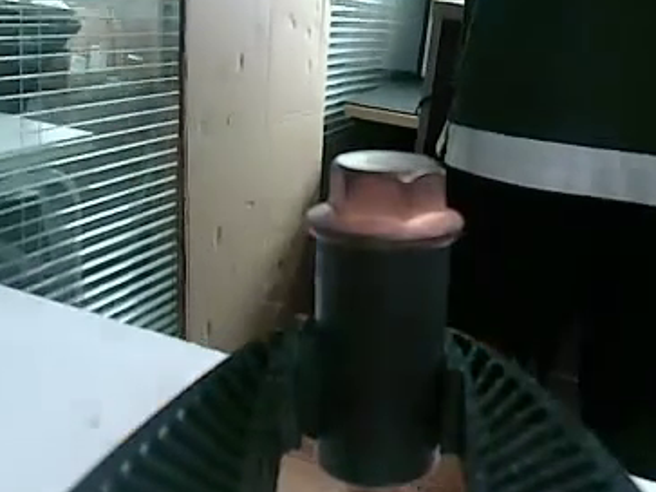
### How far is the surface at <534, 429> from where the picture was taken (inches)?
The surface at <534, 429> sits about 4.2 in away.

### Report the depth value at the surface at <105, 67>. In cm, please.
The camera is 114.1 cm from the surface at <105, 67>.

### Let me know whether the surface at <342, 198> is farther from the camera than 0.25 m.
No.

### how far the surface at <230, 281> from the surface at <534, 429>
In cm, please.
About 134.5 cm apart.

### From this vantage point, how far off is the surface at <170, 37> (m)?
Maybe 1.228 m.

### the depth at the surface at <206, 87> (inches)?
Its depth is about 50.4 in.

